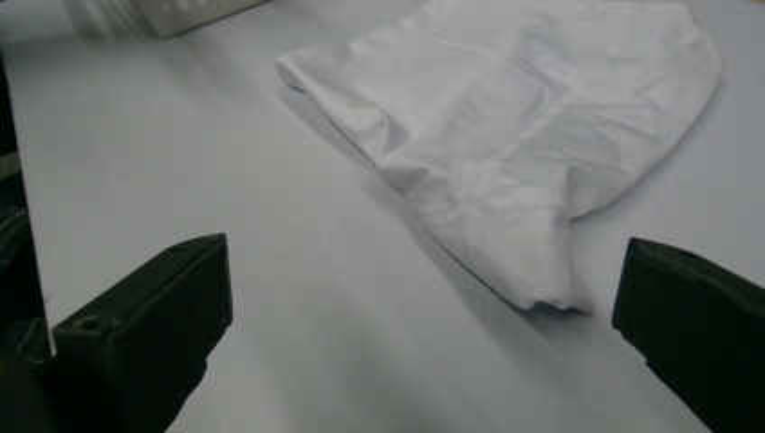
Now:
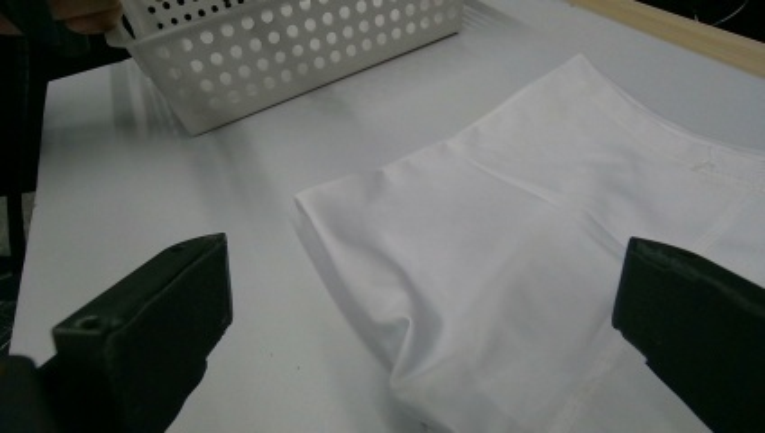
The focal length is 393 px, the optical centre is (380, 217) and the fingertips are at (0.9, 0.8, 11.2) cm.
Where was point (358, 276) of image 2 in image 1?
[338, 104]
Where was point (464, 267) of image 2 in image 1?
[423, 97]
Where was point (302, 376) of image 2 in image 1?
[300, 183]
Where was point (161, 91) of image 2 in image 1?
[133, 5]
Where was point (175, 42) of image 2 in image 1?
out of view
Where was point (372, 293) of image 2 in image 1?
[351, 112]
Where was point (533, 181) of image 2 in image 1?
[473, 41]
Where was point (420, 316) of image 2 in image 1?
[392, 123]
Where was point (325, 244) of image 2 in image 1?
[307, 86]
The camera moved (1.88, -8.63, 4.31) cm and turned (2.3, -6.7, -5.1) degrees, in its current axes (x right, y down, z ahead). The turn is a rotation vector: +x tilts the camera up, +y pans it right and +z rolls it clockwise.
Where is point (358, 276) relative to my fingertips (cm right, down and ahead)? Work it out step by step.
Same point in image 1: (338, 104)
Lens distortion: small
Without the rotation = (338, 104) rotated by (-2.3, 6.7, 5.1) degrees = (394, 120)
Shift in y = 120 - 276 = -156 px
Pixels from centre = 120 - 217 = -97 px
Depth = (focal length * move down - pixels from centre * move ahead) / shift = (393 * (-8.63) - (-97) * 4.31) / (-156) = (-3391.59 - (-418.07)) / (-156) = -2973.52 / (-156) = 19.1 cm
Right of the camera = (x - centre x) * depth / focal length = (358 - 380) * 19.1 / 393 = -1.1 cm
Down from the camera = (y - centre y) * depth / focal length = (276 - 217) * 19.1 / 393 = 2.9 cm
Offset = (right, down, depth) - fingertips = (-1.1, 2.9, 19.1) - (0.9, 0.8, 11.2) = (-2.0, 2.1, 7.9) cm
Is that point where the fingertips would close? no
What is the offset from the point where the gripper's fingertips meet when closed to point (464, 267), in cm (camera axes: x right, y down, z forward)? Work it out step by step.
Same point in image 1: (423, 97)
Lens distortion: small
Without the rotation = (423, 97) rotated by (-2.3, 6.7, 5.1) degrees = (480, 118)
Shift in y = 118 - 267 = -149 px
Pixels from centre = 118 - 217 = -99 px
Depth = (focal length * move down - pixels from centre * move ahead) / shift = (393 * (-8.63) - (-99) * 4.31) / (-149) = (-3391.59 - (-426.69)) / (-149) = -2964.9 / (-149) = 19.9 cm
Right of the camera = (x - centre x) * depth / focal length = (464 - 380) * 19.9 / 393 = 4.3 cm
Down from the camera = (y - centre y) * depth / focal length = (267 - 217) * 19.9 / 393 = 2.5 cm
Offset = (right, down, depth) - fingertips = (4.3, 2.5, 19.9) - (0.9, 0.8, 11.2) = (3.4, 1.7, 8.7) cm
Is that point where the fingertips would close? no
